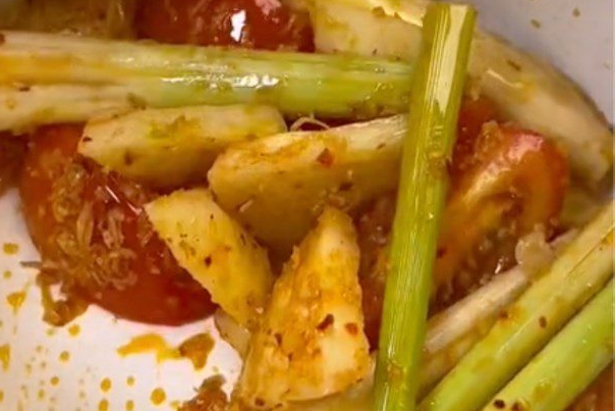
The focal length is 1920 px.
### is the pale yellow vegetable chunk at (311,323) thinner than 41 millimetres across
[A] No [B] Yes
[B]

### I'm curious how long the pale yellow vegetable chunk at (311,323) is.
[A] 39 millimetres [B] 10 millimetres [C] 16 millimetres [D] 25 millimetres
[A]

